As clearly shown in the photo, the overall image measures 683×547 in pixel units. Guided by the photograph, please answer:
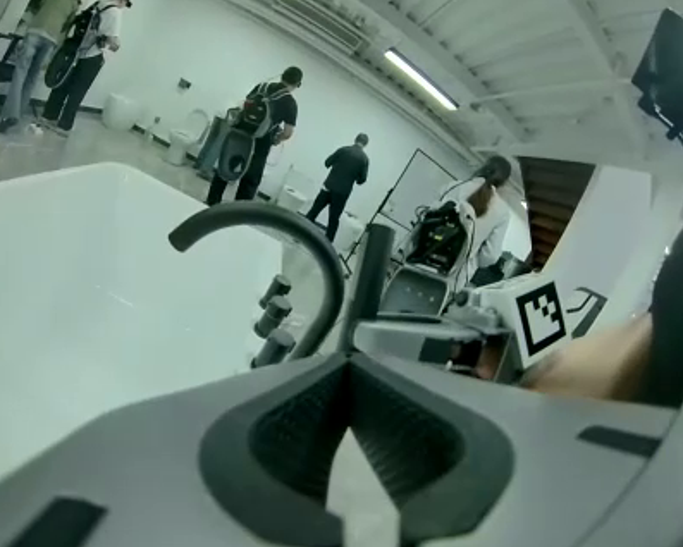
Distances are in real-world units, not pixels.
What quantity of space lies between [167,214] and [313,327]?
864 mm

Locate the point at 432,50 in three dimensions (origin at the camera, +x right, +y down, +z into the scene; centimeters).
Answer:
(100.0, -238.7, 208.7)

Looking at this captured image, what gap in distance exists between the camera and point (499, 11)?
4.040 ft

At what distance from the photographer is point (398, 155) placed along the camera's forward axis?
12.973ft

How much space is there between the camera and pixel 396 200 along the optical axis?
9.393 ft

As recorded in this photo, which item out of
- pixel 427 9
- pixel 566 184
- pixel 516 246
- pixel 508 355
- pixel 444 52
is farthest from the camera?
pixel 516 246

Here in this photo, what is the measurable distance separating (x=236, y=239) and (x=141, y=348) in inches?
20.03

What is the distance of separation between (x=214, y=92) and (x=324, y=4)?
78.12 inches

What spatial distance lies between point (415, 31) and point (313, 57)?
175.3 cm

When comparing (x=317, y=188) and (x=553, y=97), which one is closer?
(x=553, y=97)

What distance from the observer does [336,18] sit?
7.224 ft

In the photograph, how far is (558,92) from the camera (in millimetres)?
1679

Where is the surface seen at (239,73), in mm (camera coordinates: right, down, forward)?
(-1523, -2854, 2945)

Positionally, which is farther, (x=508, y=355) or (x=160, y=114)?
(x=160, y=114)

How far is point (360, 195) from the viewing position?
412.0cm

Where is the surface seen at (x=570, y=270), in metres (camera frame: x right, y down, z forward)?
(2.381, 0.062, 2.199)

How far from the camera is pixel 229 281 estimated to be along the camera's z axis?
956 mm

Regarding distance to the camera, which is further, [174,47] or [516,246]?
[516,246]

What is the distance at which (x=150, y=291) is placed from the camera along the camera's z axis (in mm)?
859

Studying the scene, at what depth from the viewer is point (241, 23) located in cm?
259.5

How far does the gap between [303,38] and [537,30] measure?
116.89 inches

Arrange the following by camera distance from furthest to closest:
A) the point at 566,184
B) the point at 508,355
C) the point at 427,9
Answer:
the point at 566,184
the point at 427,9
the point at 508,355

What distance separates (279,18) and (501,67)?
2.966m
